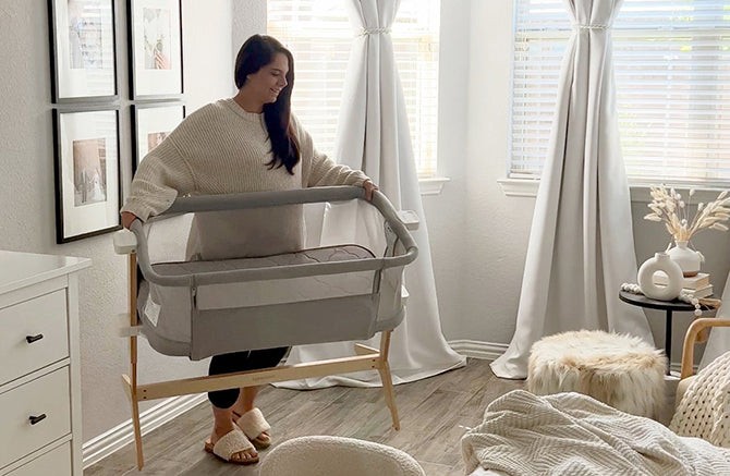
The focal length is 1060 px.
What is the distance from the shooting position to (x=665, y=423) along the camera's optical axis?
3.37m

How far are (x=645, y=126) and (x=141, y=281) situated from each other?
2296 millimetres

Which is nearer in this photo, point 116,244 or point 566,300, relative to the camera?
point 116,244

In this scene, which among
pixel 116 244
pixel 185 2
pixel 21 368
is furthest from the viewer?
pixel 185 2

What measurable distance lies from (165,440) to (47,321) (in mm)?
1289

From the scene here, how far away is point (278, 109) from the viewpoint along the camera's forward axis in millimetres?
3408

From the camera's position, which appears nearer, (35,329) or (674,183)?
(35,329)

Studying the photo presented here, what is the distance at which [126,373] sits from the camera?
3.62 m

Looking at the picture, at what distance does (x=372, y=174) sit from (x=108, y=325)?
4.15 ft

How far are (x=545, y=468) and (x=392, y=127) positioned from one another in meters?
2.28

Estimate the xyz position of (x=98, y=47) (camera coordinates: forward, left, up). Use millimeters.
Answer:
(3348, 843, 603)

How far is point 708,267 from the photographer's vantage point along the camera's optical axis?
14.1 ft

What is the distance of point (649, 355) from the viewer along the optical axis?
11.0ft

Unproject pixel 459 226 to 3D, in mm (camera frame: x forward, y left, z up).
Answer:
(4711, -419, 53)

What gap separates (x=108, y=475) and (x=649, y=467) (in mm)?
1838

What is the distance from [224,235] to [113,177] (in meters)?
0.50

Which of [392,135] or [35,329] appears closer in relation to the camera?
[35,329]

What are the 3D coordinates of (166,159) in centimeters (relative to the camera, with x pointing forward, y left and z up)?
(323, 61, 24)

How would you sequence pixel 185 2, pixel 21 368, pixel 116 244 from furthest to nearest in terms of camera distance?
pixel 185 2 > pixel 116 244 > pixel 21 368

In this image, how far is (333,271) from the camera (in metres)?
3.07

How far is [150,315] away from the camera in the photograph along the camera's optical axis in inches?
120

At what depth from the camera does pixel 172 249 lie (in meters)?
3.14

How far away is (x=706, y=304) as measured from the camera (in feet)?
12.7
